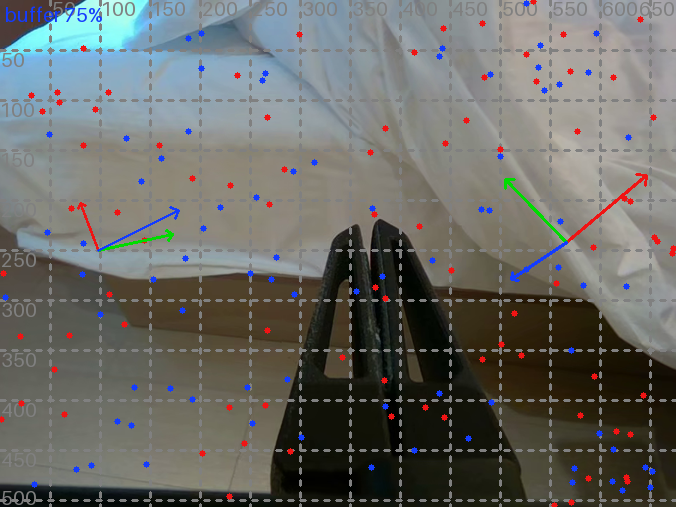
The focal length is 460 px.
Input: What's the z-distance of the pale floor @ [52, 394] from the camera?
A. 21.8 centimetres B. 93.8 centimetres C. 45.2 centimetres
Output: B
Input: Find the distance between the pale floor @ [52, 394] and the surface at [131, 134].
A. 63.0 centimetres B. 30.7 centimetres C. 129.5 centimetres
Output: A
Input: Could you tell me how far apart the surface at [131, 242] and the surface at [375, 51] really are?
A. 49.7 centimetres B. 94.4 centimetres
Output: A
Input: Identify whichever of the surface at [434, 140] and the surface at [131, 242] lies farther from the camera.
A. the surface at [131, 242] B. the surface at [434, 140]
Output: A
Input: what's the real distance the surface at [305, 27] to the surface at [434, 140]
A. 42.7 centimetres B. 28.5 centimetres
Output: B
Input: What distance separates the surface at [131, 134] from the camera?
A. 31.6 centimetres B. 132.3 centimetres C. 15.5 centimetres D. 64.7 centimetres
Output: D
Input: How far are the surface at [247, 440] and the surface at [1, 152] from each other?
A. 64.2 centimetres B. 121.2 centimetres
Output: A
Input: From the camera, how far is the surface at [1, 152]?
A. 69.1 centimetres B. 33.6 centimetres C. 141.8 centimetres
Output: A
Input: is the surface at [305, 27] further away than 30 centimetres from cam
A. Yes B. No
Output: A
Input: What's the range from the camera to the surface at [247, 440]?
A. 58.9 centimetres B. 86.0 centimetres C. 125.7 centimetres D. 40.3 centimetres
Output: B
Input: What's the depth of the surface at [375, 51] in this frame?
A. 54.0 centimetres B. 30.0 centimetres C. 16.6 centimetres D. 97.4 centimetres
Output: A
